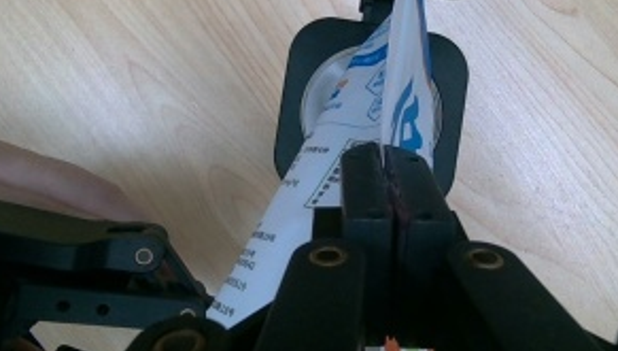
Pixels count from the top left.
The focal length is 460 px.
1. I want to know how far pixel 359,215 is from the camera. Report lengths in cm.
7.9
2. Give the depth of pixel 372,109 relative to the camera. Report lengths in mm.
133
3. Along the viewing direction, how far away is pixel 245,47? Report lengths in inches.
10.5
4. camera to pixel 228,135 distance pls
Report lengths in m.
0.268
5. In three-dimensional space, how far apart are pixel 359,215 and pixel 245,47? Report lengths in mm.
210
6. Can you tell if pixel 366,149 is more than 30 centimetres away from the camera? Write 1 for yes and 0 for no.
0
